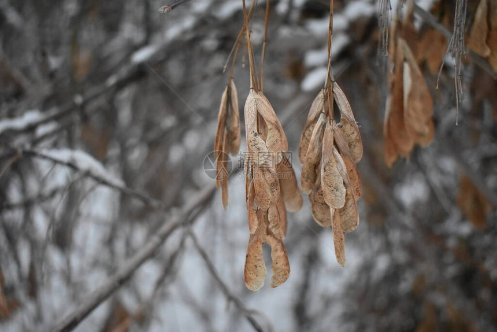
Tell me the distance from the viewpoint to the bare twig at (x=98, y=179). (Unit: millimeters)

386 mm.

Tell me the distance between the camera and the hanging seed bunch at (x=405, y=100). (Unit: millimeters)

326 mm.

Which is nearer to us in this shot, the surface at (x=478, y=29) or the surface at (x=340, y=173)?

The surface at (x=340, y=173).

Guess how far the surface at (x=405, y=118) is from the lens. (Unit: millimeters)

327 mm.

What's the depth of the surface at (x=394, y=127) in this frame in millimeters?

334 mm.

Between the surface at (x=394, y=127) and the bare twig at (x=98, y=179), how far is it in millimeters?

200 mm.

